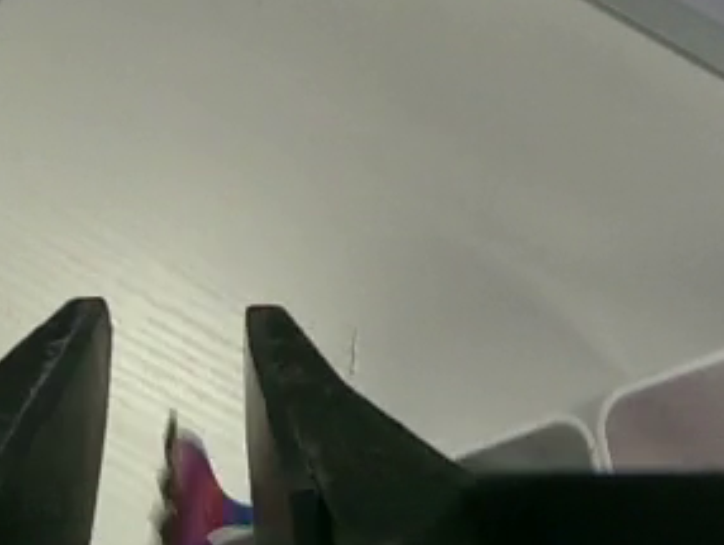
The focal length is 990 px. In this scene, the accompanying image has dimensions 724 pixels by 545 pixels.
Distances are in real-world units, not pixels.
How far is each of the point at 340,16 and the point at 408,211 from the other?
0.290 feet

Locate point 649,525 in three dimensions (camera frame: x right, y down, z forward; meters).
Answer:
(0.009, 0.008, 0.035)

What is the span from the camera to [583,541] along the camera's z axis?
3.5 cm

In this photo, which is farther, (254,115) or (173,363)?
(254,115)

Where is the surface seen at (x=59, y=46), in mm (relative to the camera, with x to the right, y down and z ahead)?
(-120, -89, 376)

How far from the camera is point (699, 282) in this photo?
1.330 feet

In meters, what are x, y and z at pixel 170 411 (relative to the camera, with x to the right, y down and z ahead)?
(-0.067, 0.049, 0.345)

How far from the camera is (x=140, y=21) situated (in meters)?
0.387

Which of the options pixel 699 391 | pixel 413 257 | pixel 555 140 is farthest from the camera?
pixel 555 140

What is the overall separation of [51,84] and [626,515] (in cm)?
36.8

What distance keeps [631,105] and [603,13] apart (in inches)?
1.73

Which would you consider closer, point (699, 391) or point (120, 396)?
point (699, 391)

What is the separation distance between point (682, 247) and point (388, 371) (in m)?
0.130

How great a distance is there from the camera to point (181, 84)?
383 mm

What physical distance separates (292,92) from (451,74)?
0.220 ft

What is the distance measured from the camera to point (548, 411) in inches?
14.77

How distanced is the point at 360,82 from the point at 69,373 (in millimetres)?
305

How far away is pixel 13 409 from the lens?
96 millimetres

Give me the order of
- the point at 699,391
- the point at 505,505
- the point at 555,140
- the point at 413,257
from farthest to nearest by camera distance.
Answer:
the point at 555,140
the point at 413,257
the point at 699,391
the point at 505,505

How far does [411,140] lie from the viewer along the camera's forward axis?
397mm

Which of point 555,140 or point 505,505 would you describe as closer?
point 505,505

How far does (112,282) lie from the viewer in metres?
0.353

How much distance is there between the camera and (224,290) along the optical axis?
0.362 m
